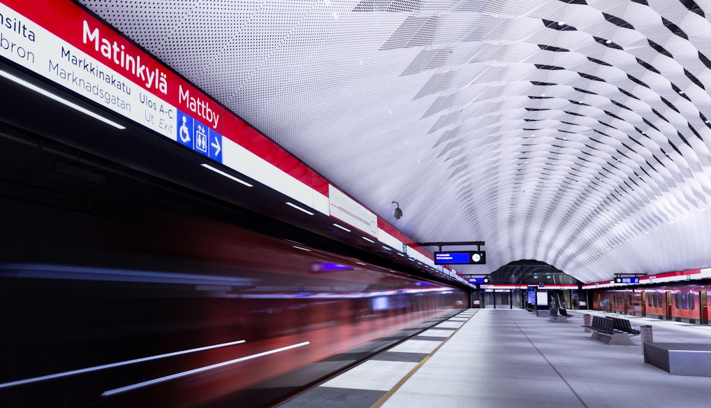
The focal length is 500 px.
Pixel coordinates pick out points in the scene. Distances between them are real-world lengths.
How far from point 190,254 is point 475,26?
328 inches

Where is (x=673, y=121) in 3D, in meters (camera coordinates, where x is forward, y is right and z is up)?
(23.19, 14.84, 3.83)

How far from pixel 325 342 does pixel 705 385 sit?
8106 millimetres

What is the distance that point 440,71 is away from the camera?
1202cm

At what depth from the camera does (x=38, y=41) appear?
368 cm

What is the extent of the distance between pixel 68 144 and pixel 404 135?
32.3ft

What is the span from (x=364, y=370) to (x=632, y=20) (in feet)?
42.4

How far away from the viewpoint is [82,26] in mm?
4164

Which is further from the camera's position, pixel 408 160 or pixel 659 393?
pixel 408 160

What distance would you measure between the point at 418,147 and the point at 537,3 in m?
5.13

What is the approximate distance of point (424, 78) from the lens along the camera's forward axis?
11.5 meters

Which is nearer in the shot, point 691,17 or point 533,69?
point 691,17

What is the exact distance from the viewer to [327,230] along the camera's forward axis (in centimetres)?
1245

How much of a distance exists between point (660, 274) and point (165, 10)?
4770cm

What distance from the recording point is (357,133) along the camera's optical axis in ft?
37.0

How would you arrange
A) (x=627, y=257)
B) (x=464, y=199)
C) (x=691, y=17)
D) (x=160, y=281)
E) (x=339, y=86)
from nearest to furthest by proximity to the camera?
(x=160, y=281) < (x=339, y=86) < (x=691, y=17) < (x=464, y=199) < (x=627, y=257)

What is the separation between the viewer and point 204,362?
651cm

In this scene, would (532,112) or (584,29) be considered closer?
(584,29)

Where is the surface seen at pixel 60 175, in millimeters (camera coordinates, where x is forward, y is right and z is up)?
(4523, -2685, 264)

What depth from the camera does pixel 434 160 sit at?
18.2 metres

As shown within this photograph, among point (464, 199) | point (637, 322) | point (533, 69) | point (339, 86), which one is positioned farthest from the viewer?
point (637, 322)

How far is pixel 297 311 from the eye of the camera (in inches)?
397

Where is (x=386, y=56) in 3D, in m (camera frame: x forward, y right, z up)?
(9.17, 0.57, 2.72)
